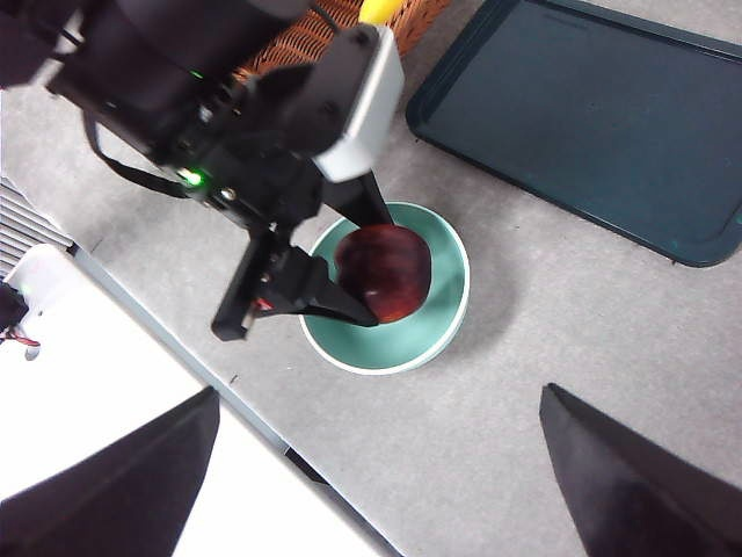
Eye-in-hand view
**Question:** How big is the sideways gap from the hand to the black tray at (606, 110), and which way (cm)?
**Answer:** right 16.8

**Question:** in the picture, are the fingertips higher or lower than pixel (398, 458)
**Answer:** Higher.

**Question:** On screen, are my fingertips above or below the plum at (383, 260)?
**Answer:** Below.

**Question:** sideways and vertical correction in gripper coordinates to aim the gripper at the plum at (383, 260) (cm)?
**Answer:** right 0.1 / down 2.3

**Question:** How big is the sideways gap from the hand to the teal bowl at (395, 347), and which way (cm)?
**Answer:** right 1.0

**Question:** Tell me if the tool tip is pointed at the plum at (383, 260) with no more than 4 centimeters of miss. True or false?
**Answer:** True.

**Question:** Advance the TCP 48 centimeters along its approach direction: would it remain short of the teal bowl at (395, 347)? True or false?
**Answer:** False.

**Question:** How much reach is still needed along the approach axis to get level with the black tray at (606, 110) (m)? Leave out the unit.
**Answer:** 0.305

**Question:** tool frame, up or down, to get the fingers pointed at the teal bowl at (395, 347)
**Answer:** down

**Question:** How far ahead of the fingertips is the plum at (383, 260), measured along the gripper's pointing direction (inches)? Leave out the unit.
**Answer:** 6.6

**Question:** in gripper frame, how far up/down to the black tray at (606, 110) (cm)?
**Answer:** up 4.6

